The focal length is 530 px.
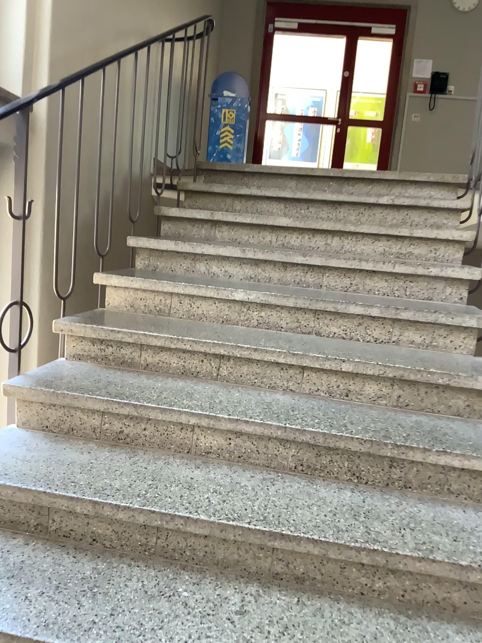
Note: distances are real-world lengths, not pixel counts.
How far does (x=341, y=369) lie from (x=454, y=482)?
0.50 meters

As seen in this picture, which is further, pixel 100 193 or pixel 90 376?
pixel 100 193

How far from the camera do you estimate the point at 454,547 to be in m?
1.32

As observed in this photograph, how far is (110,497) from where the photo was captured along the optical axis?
1.41 m

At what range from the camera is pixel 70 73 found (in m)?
2.53

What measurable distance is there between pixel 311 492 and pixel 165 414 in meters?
0.50

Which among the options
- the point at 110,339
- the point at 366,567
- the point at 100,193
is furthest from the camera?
the point at 100,193

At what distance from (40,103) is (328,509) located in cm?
186

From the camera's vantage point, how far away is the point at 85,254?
2.30m

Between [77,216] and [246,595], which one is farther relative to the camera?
[77,216]

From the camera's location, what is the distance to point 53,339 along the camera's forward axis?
2.06 metres

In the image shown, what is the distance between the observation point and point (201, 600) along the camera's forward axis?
1.28 meters

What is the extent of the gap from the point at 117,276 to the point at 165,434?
87 centimetres

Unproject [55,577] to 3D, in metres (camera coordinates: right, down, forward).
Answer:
(-0.45, 0.64, 1.31)

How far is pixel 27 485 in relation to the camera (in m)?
1.46

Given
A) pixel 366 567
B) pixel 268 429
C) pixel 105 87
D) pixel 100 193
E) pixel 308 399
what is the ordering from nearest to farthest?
1. pixel 366 567
2. pixel 268 429
3. pixel 308 399
4. pixel 100 193
5. pixel 105 87

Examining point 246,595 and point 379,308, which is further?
point 379,308

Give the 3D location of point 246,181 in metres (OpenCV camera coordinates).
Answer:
(0.04, -0.80, 3.20)

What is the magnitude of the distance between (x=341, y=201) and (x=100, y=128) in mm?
1354

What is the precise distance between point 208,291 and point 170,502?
1051mm

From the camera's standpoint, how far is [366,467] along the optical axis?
5.27 ft

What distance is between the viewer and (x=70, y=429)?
5.80ft

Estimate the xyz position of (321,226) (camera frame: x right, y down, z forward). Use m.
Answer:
(0.41, -0.45, 2.70)
